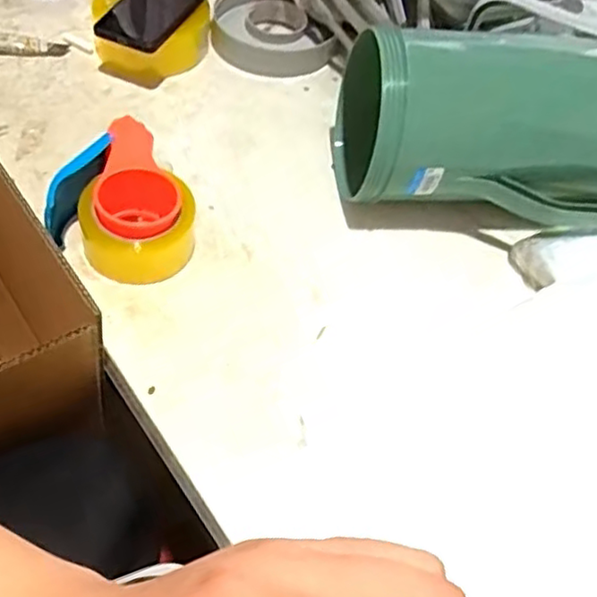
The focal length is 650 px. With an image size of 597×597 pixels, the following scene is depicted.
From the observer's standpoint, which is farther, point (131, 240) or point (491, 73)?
point (491, 73)

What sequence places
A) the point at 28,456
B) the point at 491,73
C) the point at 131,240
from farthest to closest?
the point at 491,73, the point at 131,240, the point at 28,456

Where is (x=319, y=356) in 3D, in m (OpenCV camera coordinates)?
(0.016, 0.052, 0.579)

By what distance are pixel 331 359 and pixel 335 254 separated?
131 millimetres

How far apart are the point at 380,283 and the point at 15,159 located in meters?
0.396

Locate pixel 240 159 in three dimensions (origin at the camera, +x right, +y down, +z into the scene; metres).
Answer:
(-0.069, -0.150, 0.752)

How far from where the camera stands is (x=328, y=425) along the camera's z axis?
534 millimetres

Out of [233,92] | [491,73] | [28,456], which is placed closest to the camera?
[28,456]

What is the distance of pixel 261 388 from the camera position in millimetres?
542

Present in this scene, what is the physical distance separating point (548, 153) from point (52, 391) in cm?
50.4

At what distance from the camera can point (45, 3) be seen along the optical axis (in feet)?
2.889

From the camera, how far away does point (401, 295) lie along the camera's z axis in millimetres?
643

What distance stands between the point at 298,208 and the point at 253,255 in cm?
8.7

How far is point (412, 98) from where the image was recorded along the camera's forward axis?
63.7 cm

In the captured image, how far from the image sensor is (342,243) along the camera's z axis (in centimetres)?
68.2

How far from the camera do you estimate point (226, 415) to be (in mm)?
525

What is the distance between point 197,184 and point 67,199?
0.151m

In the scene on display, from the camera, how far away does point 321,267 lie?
0.655 metres

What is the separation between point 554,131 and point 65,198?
17.72 inches

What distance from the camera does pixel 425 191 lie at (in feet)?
2.174

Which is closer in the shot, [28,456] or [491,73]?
[28,456]

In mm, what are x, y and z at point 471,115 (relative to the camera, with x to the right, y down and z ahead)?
(146, -158, 657)

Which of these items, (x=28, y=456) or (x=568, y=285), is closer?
(x=28, y=456)
